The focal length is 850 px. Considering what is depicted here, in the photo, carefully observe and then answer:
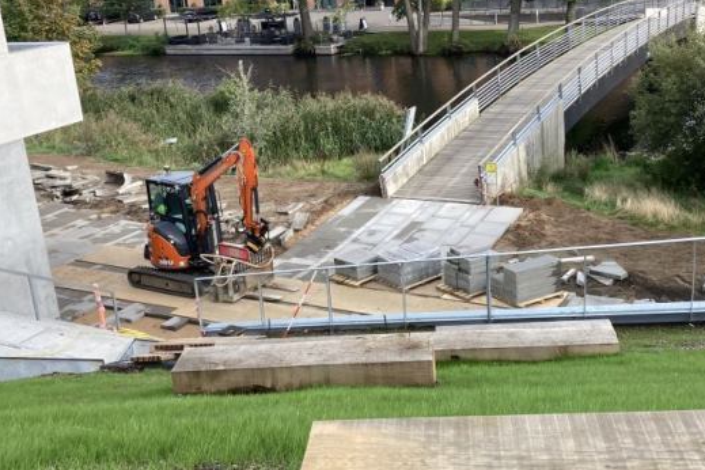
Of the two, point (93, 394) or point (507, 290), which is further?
point (507, 290)

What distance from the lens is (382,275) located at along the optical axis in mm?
16791

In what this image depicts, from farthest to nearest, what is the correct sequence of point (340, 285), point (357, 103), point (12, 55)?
point (357, 103) > point (340, 285) > point (12, 55)

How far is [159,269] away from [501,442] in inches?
558

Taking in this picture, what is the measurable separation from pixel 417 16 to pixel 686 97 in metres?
36.7

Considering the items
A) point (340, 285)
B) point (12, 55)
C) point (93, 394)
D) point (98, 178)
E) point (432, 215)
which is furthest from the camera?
point (98, 178)

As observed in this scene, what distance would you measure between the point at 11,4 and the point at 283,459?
3746 centimetres

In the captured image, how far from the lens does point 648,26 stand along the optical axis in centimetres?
4003

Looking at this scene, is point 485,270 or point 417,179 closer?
point 485,270

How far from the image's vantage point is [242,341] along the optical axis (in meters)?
11.0

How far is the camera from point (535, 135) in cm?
2647

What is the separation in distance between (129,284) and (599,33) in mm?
32699

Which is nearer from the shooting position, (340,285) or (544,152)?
(340,285)

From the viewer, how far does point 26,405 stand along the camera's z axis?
8085mm

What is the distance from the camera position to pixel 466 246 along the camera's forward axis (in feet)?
62.0

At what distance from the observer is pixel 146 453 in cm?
542

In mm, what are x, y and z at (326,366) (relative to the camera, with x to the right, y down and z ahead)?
(-225, 1152, 7482)

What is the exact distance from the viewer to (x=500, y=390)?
6954mm

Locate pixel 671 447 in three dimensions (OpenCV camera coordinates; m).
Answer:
(1.37, 0.91, 3.60)

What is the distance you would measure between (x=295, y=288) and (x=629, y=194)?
1082cm

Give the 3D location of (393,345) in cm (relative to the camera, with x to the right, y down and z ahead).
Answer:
(37, 101, 772)

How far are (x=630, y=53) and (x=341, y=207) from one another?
20787 millimetres

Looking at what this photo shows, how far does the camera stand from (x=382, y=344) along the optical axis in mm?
7803
